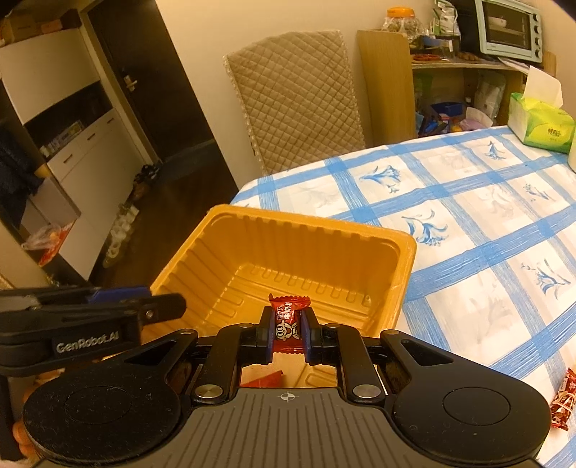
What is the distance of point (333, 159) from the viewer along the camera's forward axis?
1.383 ft

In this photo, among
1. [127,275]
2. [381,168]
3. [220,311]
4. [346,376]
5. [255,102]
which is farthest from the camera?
[127,275]

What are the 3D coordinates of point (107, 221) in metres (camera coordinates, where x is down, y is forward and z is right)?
(-0.227, 1.857, -1.481)

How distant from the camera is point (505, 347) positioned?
0.168 metres

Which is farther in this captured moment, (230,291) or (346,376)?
(230,291)

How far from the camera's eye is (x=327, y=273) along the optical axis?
0.258 meters

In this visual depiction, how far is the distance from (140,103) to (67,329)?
305.1 cm

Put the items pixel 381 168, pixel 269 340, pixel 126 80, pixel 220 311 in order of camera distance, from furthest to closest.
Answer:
1. pixel 126 80
2. pixel 381 168
3. pixel 220 311
4. pixel 269 340

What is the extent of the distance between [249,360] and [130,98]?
311.1 cm

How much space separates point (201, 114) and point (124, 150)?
874 millimetres

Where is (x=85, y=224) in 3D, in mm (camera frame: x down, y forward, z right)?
(-184, 1588, -1509)

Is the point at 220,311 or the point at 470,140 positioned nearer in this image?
the point at 220,311

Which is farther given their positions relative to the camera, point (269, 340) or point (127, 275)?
point (127, 275)

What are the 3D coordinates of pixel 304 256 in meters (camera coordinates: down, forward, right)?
(0.007, 0.261, 0.016)

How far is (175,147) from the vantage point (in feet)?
8.787

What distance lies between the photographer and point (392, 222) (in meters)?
0.301

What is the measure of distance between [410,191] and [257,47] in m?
0.777

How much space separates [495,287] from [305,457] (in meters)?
0.265

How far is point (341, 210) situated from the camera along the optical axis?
1.102ft

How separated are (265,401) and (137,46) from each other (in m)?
3.077

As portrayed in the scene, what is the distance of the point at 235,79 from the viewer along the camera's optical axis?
2.561 ft

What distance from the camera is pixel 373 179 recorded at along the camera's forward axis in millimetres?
360

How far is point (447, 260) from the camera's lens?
246mm
